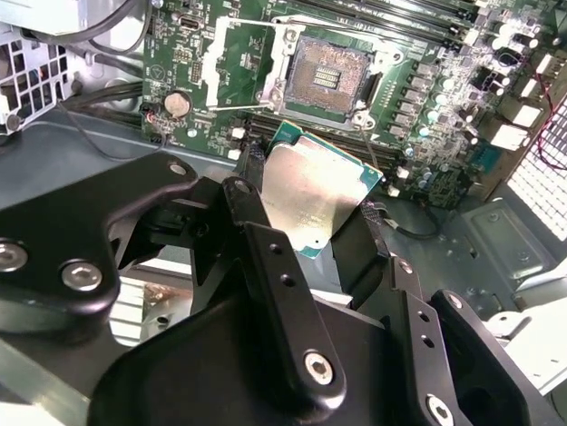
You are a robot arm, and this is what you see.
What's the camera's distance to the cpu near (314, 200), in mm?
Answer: 147mm
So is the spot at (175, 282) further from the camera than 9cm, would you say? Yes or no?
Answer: yes
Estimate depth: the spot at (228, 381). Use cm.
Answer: 6.1cm
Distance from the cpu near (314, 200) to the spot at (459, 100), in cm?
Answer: 21.4cm
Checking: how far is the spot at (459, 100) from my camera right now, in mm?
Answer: 292mm
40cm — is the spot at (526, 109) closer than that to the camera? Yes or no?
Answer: yes
